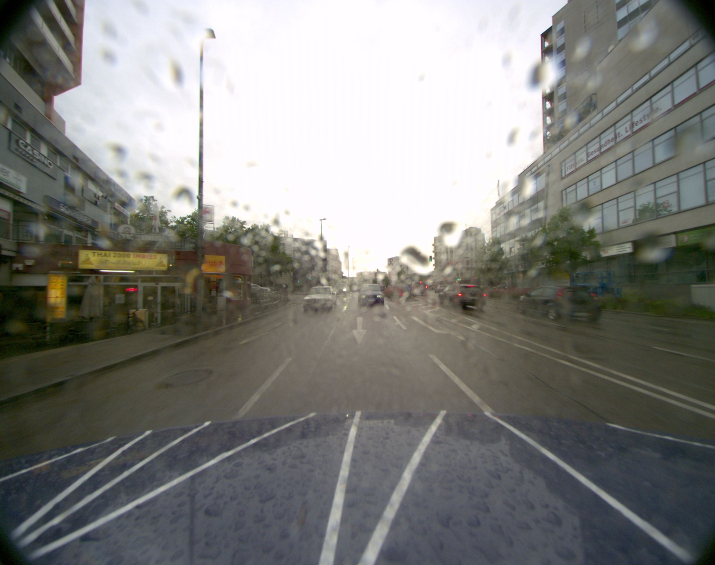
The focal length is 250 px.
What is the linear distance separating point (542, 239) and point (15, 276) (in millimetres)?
35439

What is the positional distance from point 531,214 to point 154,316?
45203 millimetres

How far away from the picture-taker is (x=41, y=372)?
476cm

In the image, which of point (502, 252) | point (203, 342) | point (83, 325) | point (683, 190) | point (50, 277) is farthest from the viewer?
point (502, 252)

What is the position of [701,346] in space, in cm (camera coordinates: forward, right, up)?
(1138, 1551, -276)

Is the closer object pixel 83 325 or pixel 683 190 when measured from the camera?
pixel 83 325

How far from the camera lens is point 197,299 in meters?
10.5

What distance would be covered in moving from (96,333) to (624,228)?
37156mm

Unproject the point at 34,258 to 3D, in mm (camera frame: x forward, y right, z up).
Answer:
(10160, -13113, 1062)

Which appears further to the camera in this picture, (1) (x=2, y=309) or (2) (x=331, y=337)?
(1) (x=2, y=309)

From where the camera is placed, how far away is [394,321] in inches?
411

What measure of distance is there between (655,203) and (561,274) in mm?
14436

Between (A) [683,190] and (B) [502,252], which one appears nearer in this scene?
(A) [683,190]

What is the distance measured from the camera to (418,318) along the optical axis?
11.0 m

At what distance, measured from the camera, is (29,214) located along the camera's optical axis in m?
13.5

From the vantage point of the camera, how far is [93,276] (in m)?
10.9

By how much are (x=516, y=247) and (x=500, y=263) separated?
12.7 feet

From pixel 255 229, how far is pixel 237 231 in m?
3.97

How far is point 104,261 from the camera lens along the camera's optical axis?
11.0 metres

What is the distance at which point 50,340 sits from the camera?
1033cm

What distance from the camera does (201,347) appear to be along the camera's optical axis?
22.9 feet

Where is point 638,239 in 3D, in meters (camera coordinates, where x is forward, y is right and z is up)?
(21.58, 24.01, 3.96)

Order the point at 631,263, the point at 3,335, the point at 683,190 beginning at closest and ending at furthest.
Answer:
the point at 3,335 → the point at 683,190 → the point at 631,263
